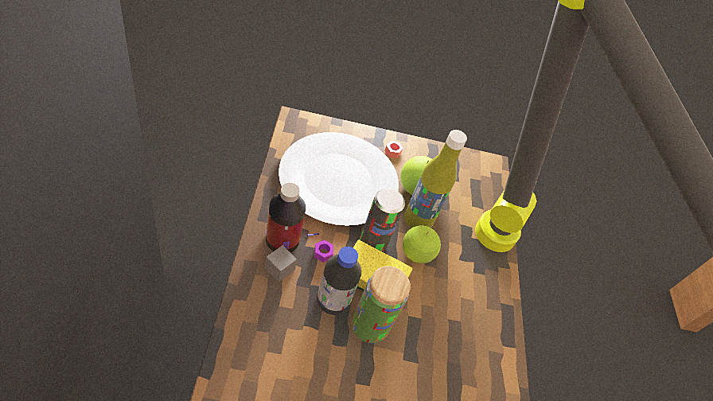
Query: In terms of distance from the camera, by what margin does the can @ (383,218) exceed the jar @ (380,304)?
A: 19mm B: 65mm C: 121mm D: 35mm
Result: C
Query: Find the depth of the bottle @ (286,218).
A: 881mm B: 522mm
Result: A
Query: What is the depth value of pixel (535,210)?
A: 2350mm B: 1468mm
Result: A
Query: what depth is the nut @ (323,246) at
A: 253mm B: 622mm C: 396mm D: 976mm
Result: D
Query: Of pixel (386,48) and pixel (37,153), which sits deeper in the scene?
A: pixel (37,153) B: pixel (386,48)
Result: B
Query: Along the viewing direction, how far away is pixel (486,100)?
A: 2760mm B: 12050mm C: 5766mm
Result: A
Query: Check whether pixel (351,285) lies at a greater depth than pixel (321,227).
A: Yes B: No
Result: B
